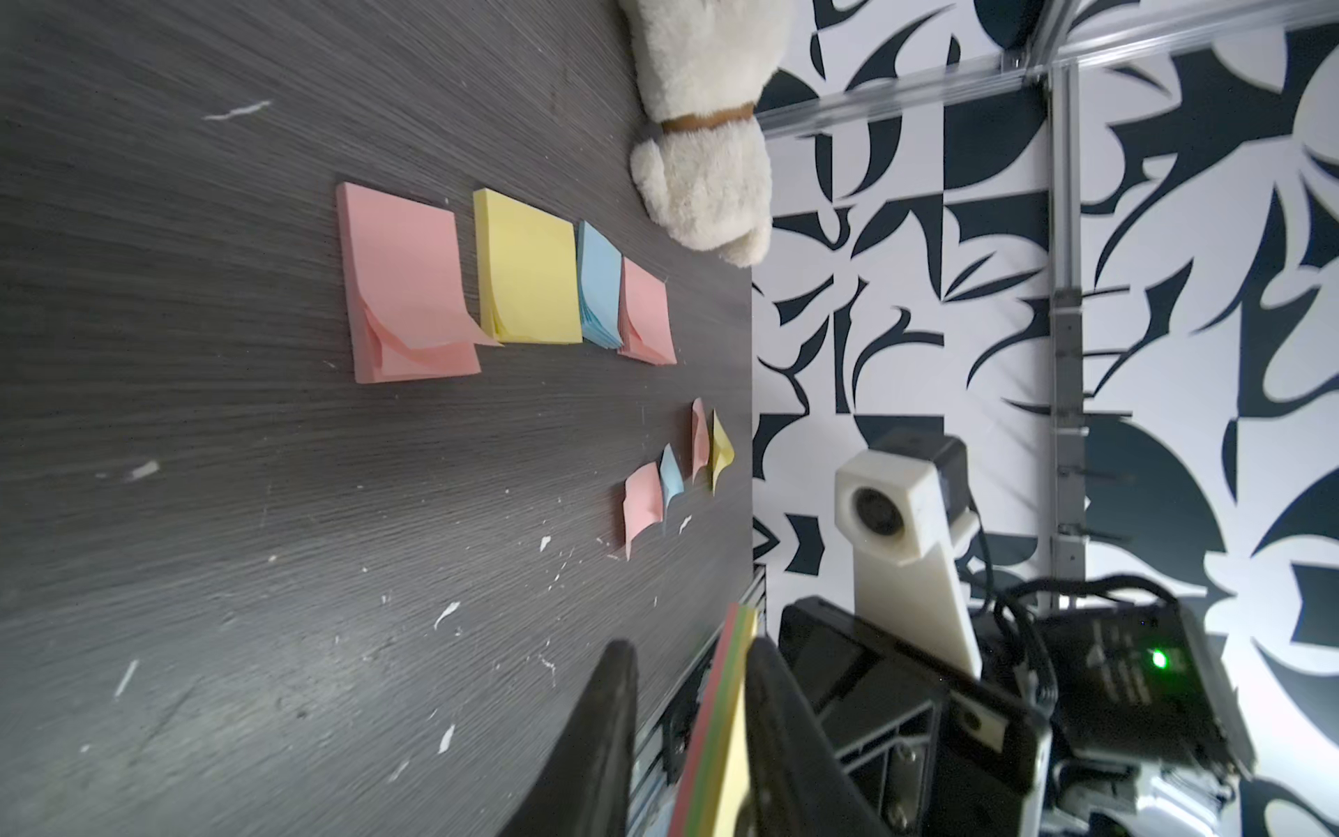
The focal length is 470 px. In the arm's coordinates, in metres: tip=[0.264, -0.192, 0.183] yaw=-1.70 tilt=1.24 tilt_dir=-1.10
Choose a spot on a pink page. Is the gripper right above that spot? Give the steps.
Pink page: at (415, 329)
Spot straight below the gripper: (234, 582)
Offset right in the image: about 0.046 m
Offset up in the image: about 0.089 m
Image right, in the arm's axes = (cos(yaw), sin(yaw)) = (cos(-1.70), sin(-1.70)) = (-0.129, -0.992)
Image up, in the arm's axes = (-sin(yaw), cos(yaw)) = (0.992, -0.129)
Move = offset right * image right + offset up * image up = 0.046 * (-0.129, -0.992) + 0.089 * (0.992, -0.129) = (0.082, -0.057) m
Target = tip + move = (0.264, -0.192) + (0.082, -0.057) = (0.346, -0.249) m
Distance to move = sqrt(0.082^2 + (-0.057)^2) = 0.100 m
Lined up (within 0.02 m)? 0.100 >= 0.02, so no
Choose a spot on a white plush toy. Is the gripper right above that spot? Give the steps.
White plush toy: at (708, 47)
Spot straight below the gripper: (234, 582)
Offset right in the image: about 0.221 m
Offset up in the image: about 0.324 m
Image right, in the arm's axes = (cos(yaw), sin(yaw)) = (cos(-1.70), sin(-1.70)) = (-0.129, -0.992)
Image up, in the arm's axes = (-sin(yaw), cos(yaw)) = (0.992, -0.129)
Move = offset right * image right + offset up * image up = 0.221 * (-0.129, -0.992) + 0.324 * (0.992, -0.129) = (0.293, -0.261) m
Target = tip + move = (0.264, -0.192) + (0.293, -0.261) = (0.557, -0.453) m
Distance to move = sqrt(0.293^2 + (-0.261)^2) = 0.392 m
Lined up (within 0.02 m)? 0.392 >= 0.02, so no
